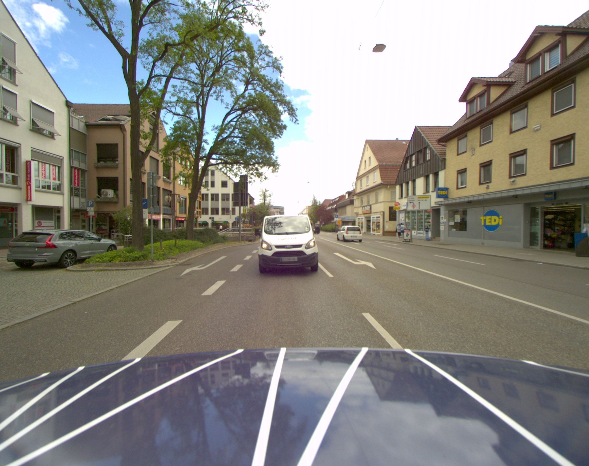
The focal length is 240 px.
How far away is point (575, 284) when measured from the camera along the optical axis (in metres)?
6.93

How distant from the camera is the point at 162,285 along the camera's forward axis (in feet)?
23.7

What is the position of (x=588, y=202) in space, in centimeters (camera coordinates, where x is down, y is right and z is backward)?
(-141, 1351, -1182)

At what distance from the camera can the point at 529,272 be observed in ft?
27.7

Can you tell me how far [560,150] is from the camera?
12.7 meters

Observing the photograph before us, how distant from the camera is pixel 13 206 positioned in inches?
678

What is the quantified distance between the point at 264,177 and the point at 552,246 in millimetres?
18646

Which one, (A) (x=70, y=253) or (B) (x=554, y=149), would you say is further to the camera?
(B) (x=554, y=149)

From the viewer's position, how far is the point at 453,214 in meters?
20.7

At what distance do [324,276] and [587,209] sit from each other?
13.4 metres

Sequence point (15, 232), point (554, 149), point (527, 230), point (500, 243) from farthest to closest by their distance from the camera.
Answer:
point (15, 232), point (500, 243), point (527, 230), point (554, 149)

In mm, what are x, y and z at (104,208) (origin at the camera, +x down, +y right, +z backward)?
(-2390, -18674, -22655)

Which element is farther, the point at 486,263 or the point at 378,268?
the point at 486,263

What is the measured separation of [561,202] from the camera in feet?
42.4

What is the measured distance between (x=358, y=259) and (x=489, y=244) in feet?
38.3

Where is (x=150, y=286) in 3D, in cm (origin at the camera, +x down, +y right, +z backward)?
(160, -437, -713)

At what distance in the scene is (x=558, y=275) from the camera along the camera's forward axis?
26.9 ft

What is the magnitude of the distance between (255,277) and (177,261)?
516cm

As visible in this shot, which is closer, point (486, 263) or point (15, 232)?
point (486, 263)

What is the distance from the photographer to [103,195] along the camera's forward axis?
2240 centimetres

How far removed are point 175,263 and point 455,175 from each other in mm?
21473

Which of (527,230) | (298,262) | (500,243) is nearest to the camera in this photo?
(298,262)

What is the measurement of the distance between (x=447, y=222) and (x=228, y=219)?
47.1 meters
